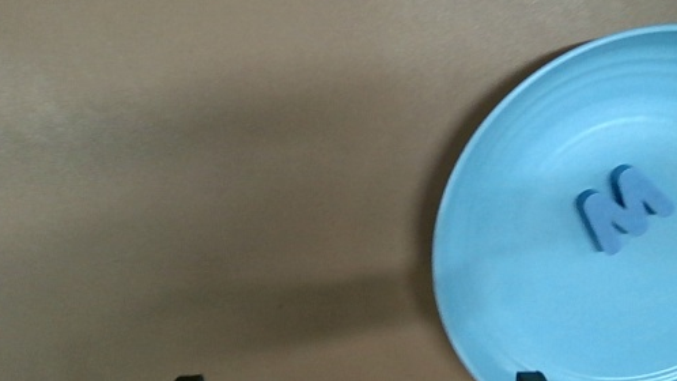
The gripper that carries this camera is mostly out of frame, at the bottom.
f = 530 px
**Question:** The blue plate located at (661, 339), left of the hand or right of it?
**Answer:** Going by the photo, right.

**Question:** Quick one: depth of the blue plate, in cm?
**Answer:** About 26.5 centimeters from the camera.

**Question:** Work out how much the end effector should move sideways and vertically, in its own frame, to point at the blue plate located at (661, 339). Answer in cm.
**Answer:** You'd move 14.6 centimeters to the right and 2.8 centimeters down.

